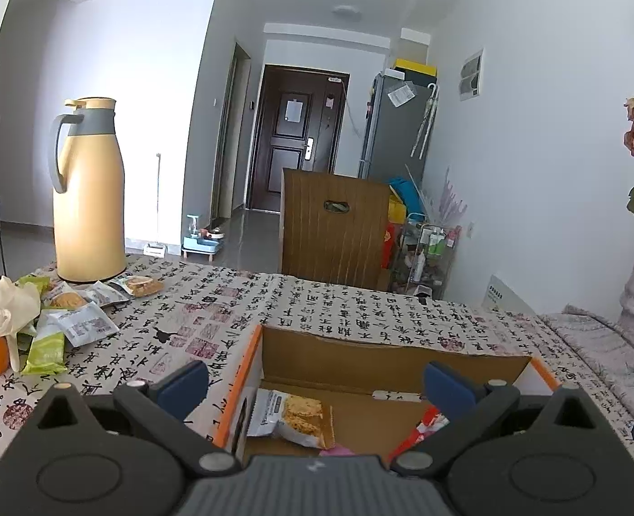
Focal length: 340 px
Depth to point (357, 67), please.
4.11 meters

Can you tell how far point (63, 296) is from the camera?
0.38 meters

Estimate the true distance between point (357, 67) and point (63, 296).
4.68 meters

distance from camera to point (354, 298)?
0.60 meters

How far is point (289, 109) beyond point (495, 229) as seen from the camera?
2.83 meters

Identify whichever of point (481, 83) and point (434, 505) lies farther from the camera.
point (481, 83)

